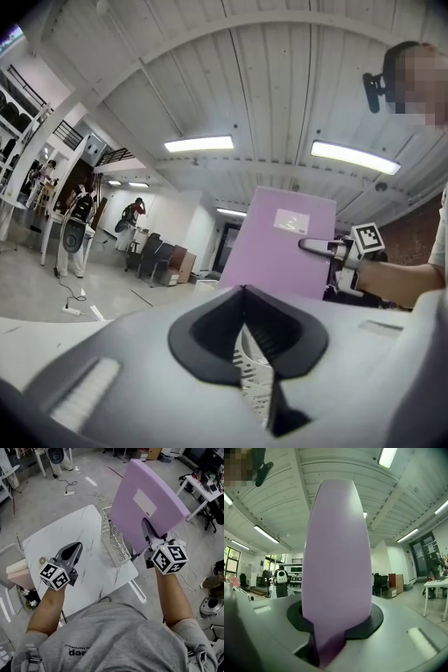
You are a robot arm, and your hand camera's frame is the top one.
**Depth to the folder seen at x=281, y=254, please.
(A) 0.47 metres
(B) 1.20 metres
(C) 0.29 metres
(D) 0.75 metres**
C

**Where along the depth axis is point x=333, y=182, counting from the camera?
(A) 4.95 metres
(B) 1.02 metres
(C) 1.72 metres
(D) 2.92 metres**
C

**From the camera, how far is point x=295, y=177?
(A) 1.30 metres
(B) 0.56 metres
(C) 0.85 metres
(D) 1.98 metres**
D

**Is point x=128, y=268 nearer the camera than point x=147, y=205, or is it the reverse?
(A) point x=128, y=268
(B) point x=147, y=205**
A

**How far is point x=121, y=238 away from the folder seen at x=281, y=254?
(A) 8.32 metres
(B) 2.37 metres
(C) 4.44 metres**
C

**Estimate depth: point x=191, y=151.
(A) 4.55 metres
(B) 2.56 metres**
B

**How much distance lies between point x=191, y=151 and point x=147, y=205, point to point?
(A) 8.08 metres
(B) 4.93 metres
(C) 13.23 metres
(D) 3.01 metres**
D

